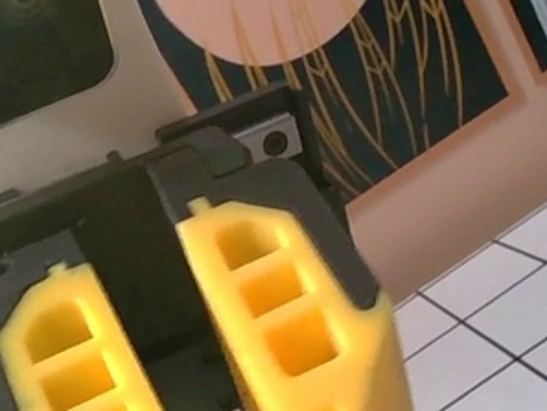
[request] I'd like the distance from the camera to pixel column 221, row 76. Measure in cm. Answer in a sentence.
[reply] The range from the camera to pixel column 221, row 76 is 78.3 cm.
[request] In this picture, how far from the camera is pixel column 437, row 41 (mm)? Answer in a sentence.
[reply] The depth of pixel column 437, row 41 is 826 mm.
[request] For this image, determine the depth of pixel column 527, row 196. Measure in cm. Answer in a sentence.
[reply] Measured from the camera, pixel column 527, row 196 is 87.0 cm away.
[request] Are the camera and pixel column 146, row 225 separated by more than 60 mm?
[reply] Yes
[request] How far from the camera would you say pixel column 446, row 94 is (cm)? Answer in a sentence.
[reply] The camera is separated from pixel column 446, row 94 by 83.8 cm.
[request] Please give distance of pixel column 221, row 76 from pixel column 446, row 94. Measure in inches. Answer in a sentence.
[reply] The actual distance between pixel column 221, row 76 and pixel column 446, row 94 is close to 9.9 in.
